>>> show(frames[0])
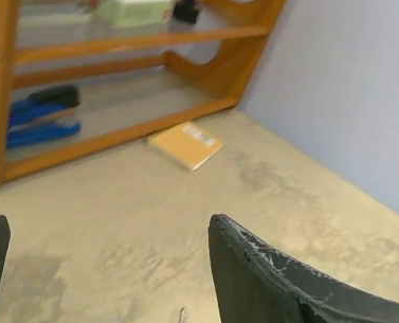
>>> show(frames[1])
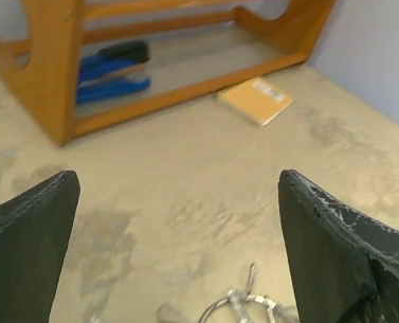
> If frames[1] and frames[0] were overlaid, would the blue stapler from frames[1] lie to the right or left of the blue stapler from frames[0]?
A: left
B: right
B
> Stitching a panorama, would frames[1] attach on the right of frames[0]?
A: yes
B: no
B
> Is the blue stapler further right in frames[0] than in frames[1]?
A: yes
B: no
B
